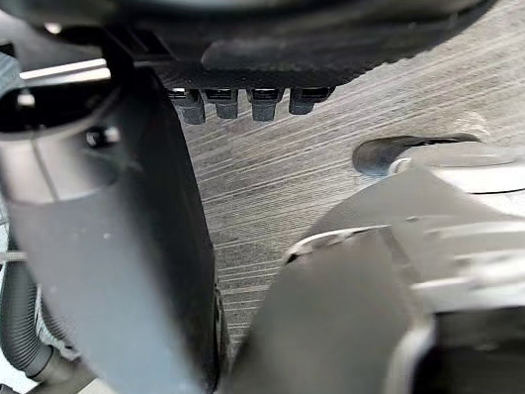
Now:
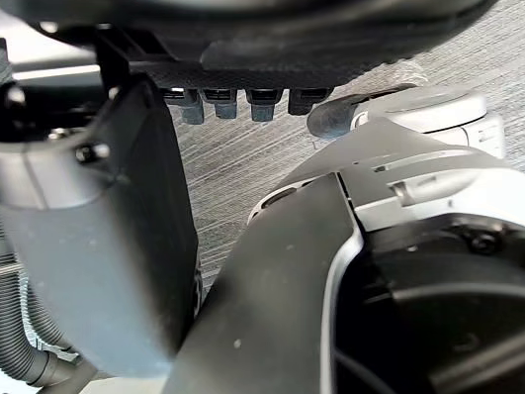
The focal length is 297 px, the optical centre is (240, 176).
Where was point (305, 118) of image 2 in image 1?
[349, 151]
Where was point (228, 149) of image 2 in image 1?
[263, 170]
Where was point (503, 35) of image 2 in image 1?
out of view
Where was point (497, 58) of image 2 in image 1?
out of view
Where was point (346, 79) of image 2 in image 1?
on the gripper
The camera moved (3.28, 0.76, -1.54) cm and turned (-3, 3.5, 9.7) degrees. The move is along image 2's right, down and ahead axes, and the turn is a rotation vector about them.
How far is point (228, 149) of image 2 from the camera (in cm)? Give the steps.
Match in image 1: (263, 170)
Lens distortion: small
With the camera's turn undone = (263, 170) rotated by (3, -3.5, -9.7) degrees = (242, 152)
Shift in x = 242 - 228 = 14 px
Pixels from centre = 242 - 240 = 2 px
Depth = (focal length · move right - pixels from centre · move ahead) / shift = (297 · 3.28 - 2 · (-1.54)) / 14 = (974.16 - (-3.08)) / 14 = 977.24 / 14 = 69.8 cm
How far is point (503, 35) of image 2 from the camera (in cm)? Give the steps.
Match in image 1: out of view, so can't triangulate
Depth by eye ≈ 49.1 cm
